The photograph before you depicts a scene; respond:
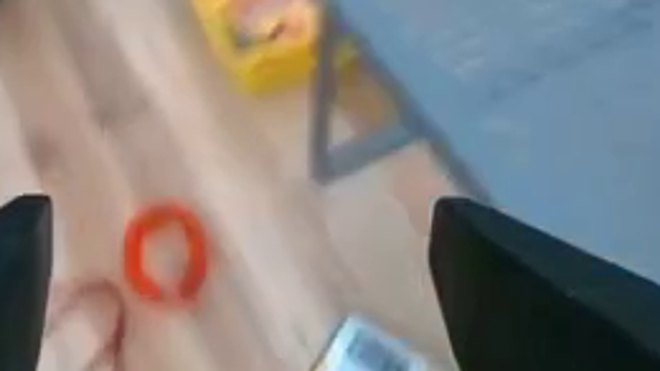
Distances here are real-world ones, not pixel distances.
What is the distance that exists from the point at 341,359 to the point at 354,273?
0.164ft

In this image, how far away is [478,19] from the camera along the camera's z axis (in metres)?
0.328

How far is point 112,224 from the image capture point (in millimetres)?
445

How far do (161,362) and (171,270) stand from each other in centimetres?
4.8

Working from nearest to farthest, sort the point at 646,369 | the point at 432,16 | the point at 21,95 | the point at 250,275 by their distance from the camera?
the point at 646,369, the point at 432,16, the point at 250,275, the point at 21,95

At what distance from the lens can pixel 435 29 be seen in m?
0.325

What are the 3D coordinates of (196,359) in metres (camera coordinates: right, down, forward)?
(-0.067, 0.085, 0.415)

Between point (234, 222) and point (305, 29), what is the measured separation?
12.9 cm

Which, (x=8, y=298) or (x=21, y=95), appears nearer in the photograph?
(x=8, y=298)

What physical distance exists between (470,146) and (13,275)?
23.3 cm

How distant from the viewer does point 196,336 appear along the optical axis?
420 millimetres

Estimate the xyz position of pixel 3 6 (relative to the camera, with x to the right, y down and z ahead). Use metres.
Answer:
(-0.216, -0.118, 0.514)

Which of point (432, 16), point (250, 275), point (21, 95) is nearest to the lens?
point (432, 16)

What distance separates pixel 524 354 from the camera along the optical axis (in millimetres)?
92

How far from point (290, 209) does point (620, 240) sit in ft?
0.667

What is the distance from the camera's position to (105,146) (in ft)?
1.538

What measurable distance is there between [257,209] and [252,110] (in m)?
0.065

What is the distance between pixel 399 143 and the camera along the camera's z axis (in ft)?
1.567

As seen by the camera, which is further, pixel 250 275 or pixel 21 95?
pixel 21 95

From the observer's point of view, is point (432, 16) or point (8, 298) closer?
point (8, 298)

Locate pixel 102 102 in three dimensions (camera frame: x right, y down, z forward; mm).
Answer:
(-137, -49, 483)

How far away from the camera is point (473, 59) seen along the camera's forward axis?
318 millimetres

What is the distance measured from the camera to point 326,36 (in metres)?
0.354
